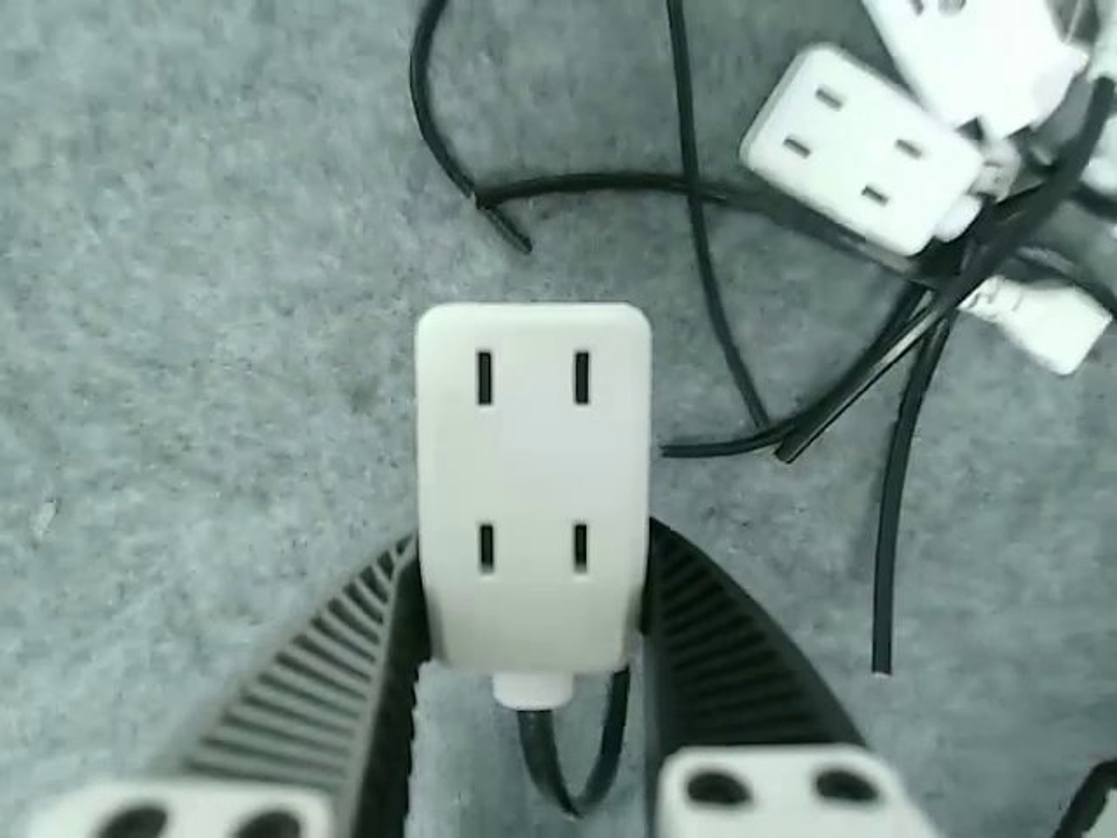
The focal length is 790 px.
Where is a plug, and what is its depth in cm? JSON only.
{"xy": [533, 393], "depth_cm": 10.7}
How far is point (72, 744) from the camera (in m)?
0.221
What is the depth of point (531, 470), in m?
0.109
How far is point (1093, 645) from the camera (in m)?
0.236
